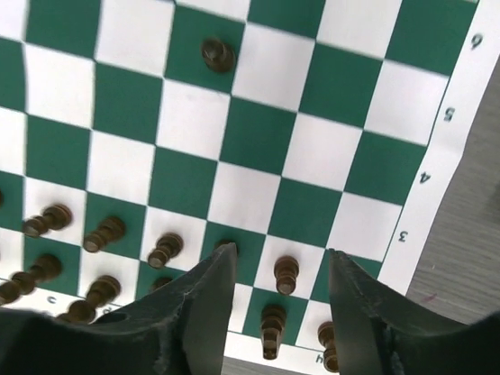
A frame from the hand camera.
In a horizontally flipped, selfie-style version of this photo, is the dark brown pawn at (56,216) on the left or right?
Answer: right
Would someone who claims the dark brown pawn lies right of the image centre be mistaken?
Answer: yes
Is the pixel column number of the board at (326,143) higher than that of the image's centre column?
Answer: yes
